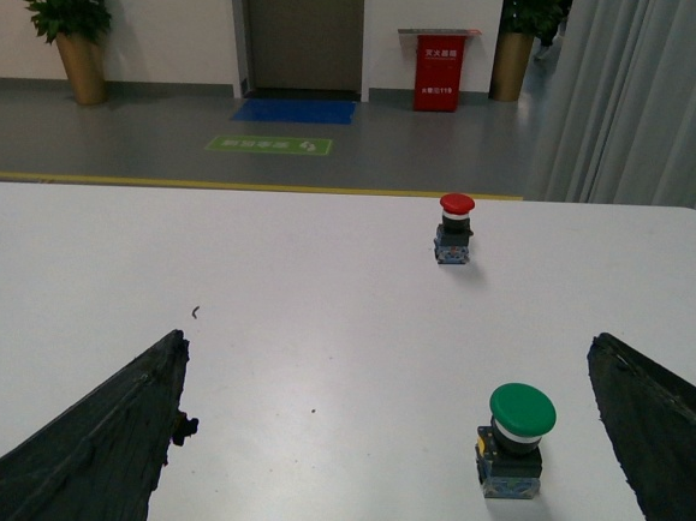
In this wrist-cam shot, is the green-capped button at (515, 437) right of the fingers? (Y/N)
Y
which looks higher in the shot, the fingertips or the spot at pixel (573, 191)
the spot at pixel (573, 191)
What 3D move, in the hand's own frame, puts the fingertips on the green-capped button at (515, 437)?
right 91mm / down 165mm / forward 102mm
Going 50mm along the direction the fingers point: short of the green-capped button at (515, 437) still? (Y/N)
Y
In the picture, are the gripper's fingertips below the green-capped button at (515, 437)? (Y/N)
N
